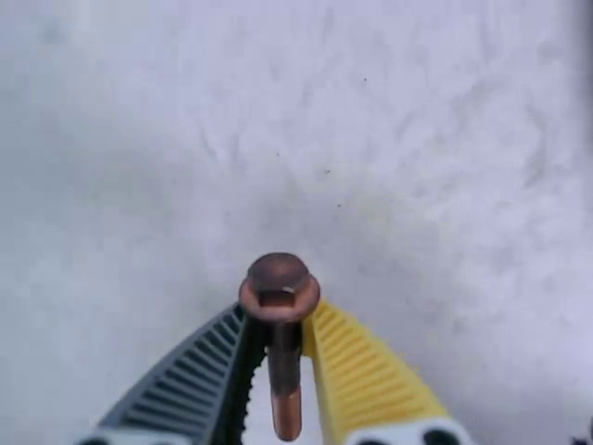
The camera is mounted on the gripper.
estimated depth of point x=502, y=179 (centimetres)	18.1
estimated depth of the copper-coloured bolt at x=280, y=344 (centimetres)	12.0
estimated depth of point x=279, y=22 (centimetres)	15.7
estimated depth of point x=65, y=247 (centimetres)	19.4
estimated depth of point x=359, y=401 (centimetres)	8.8
